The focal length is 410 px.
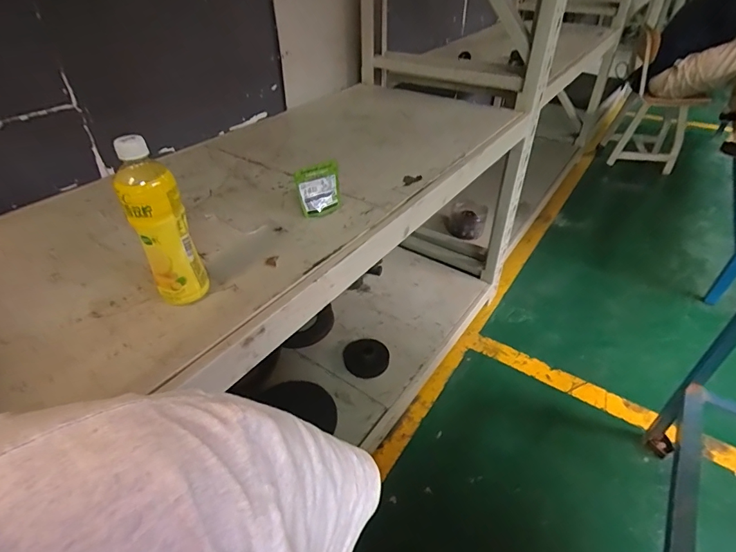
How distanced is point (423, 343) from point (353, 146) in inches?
26.85

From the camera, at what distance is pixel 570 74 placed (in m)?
1.482

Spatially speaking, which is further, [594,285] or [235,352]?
[594,285]

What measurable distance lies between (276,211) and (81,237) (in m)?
0.344

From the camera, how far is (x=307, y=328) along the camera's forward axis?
137.6 cm

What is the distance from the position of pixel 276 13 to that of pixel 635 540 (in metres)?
1.587

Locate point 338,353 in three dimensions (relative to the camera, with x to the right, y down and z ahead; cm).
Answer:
(-9.4, 24.9, 131.8)

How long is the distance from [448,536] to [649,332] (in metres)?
1.055

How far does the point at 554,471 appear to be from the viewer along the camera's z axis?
3.690 ft

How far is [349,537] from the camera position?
0.325m

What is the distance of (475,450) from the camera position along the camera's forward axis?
118.3 cm

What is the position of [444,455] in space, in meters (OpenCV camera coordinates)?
(0.218, 0.513, 1.176)

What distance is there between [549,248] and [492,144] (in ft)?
3.563

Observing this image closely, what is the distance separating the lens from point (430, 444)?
47.19 inches

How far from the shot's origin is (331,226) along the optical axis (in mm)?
716

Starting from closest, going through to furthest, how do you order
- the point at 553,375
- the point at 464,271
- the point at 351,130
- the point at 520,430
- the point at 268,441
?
the point at 268,441, the point at 351,130, the point at 520,430, the point at 553,375, the point at 464,271

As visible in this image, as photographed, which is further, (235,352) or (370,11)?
(370,11)

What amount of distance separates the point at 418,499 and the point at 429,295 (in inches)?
27.15

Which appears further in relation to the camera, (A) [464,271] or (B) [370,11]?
(A) [464,271]

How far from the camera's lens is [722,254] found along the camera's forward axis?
6.192 ft

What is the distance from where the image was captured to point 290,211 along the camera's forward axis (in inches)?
29.84

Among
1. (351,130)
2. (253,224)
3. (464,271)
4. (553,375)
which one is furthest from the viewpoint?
(464,271)

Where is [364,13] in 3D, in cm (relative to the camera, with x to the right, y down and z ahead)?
(-1.1, -80.4, 125.7)
